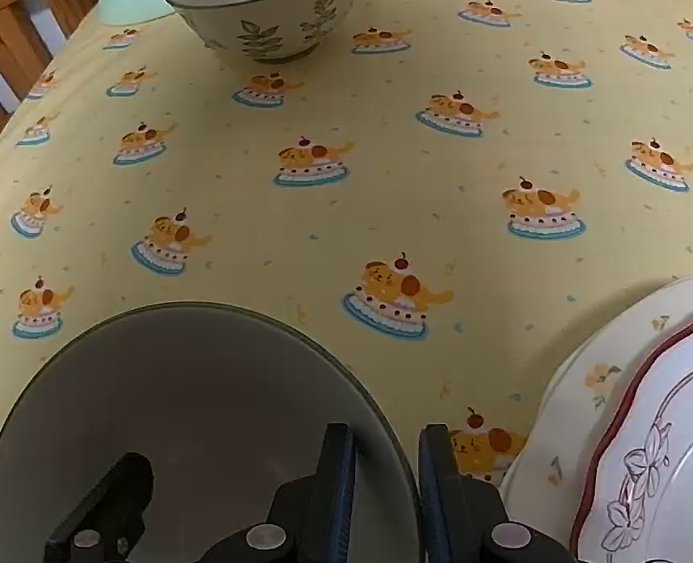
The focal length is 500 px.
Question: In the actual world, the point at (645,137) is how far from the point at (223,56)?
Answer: 276 millimetres.

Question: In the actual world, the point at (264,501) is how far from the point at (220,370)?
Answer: 44 millimetres.

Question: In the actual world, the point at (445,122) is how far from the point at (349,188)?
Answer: 67 millimetres.

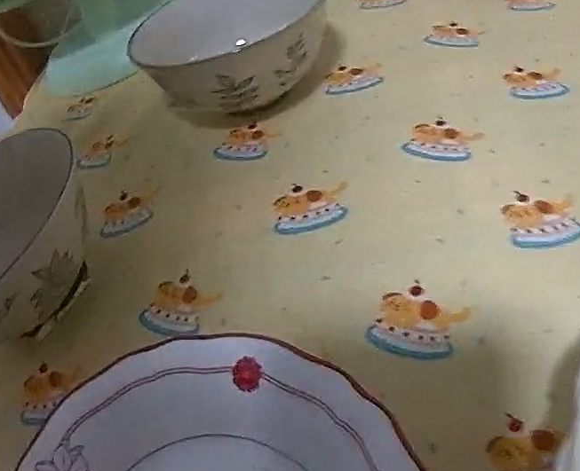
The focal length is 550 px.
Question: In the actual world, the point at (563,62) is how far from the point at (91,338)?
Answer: 328 millimetres.

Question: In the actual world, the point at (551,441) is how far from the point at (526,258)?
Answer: 86 millimetres.

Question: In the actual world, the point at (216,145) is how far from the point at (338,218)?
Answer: 110 millimetres.

